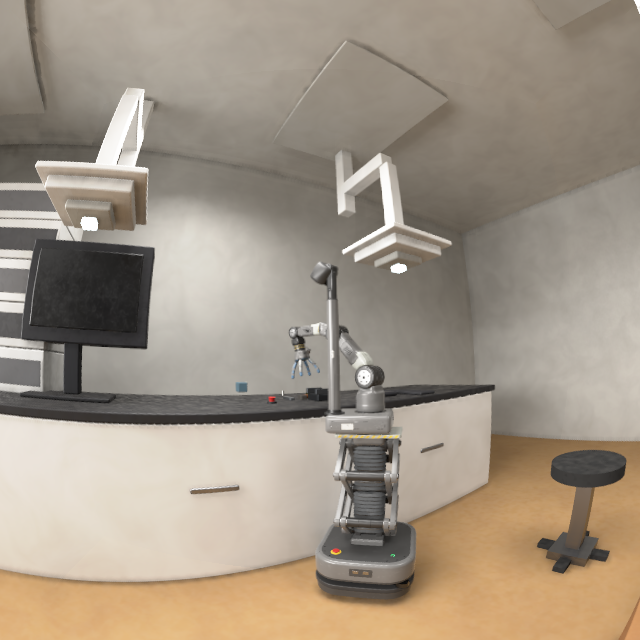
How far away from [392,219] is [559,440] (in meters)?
3.491

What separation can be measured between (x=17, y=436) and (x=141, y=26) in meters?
2.460

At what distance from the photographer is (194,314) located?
2.669 meters

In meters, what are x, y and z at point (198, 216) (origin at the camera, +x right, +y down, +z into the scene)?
(-1.160, -0.988, 2.792)

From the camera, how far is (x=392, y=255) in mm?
2020

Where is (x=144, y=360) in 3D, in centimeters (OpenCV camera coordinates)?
(-147.7, 34.1, 239.9)

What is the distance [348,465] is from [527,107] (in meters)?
3.109

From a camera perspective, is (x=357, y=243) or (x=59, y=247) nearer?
(x=59, y=247)

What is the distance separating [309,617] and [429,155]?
373.5 centimetres

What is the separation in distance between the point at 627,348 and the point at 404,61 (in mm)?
3720

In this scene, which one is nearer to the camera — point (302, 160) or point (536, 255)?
point (302, 160)

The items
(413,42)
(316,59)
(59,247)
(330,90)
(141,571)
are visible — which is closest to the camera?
(141,571)

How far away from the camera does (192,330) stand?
2642 mm

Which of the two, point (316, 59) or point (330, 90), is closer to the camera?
point (316, 59)

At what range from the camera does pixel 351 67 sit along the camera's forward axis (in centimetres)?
177.5

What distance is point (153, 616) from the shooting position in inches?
31.06

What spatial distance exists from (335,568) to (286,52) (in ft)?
9.868

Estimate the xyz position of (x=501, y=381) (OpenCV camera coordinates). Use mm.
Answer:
(2614, 886, 4038)

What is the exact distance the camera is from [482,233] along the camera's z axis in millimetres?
4441

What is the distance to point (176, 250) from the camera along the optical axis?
8.710ft

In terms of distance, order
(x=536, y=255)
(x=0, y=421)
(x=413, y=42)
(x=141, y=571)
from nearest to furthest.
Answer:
(x=0, y=421)
(x=141, y=571)
(x=413, y=42)
(x=536, y=255)

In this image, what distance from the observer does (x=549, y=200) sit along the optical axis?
3.380 meters

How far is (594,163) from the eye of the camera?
94.87 inches
